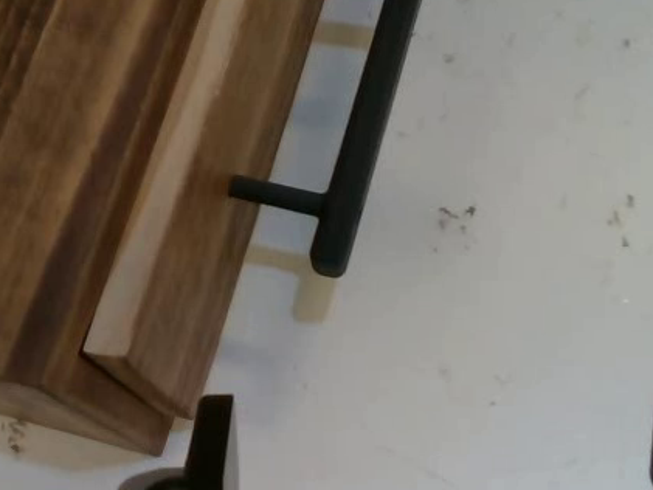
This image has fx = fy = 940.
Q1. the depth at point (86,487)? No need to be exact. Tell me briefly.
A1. The distance from the camera to point (86,487) is 42 centimeters.

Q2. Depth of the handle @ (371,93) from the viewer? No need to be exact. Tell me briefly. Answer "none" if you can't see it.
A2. The estimated depth of the handle @ (371,93) from the camera is 40 centimeters.

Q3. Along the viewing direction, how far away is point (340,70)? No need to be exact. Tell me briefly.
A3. The camera is separated from point (340,70) by 49 centimeters.

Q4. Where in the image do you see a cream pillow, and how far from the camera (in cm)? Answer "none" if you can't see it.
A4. none

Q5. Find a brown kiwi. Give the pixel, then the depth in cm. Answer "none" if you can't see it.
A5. none

